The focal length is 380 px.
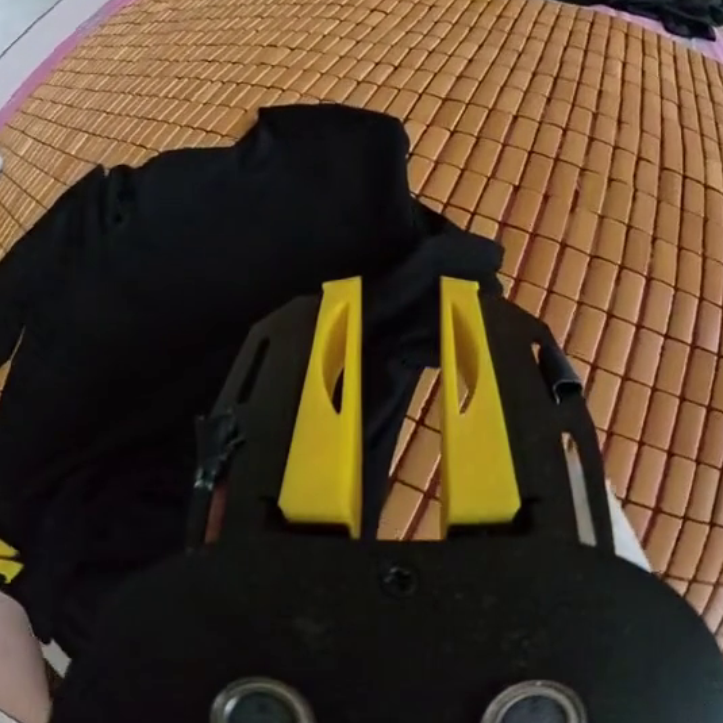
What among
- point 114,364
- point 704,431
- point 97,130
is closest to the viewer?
point 704,431

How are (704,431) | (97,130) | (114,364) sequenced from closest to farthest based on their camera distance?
(704,431)
(114,364)
(97,130)

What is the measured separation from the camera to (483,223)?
27.7 centimetres

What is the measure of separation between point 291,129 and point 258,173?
5.5cm

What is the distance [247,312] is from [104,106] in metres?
0.497

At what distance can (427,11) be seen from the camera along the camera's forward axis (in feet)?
1.197

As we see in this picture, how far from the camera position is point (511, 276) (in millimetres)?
265

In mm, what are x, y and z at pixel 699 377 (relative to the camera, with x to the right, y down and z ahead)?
(253, 26, 216)

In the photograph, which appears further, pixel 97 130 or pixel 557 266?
pixel 97 130

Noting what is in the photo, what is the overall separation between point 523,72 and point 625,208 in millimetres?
201

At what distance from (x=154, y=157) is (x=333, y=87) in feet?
0.699

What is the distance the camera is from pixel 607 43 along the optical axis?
0.293m

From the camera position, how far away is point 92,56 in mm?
513

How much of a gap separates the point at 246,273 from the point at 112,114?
0.422 metres

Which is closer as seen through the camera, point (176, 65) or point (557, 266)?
point (557, 266)

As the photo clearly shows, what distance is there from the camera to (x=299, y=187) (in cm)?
29.9

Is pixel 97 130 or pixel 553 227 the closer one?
pixel 553 227

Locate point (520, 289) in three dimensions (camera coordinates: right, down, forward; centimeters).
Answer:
(11.9, -5.1, 26.1)

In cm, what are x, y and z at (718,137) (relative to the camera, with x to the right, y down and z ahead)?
(39.4, -22.6, 24.2)

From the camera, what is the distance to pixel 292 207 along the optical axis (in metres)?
0.297

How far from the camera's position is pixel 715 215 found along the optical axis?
0.230 m

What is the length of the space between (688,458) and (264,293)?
0.345 m

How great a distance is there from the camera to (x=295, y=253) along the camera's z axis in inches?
11.38
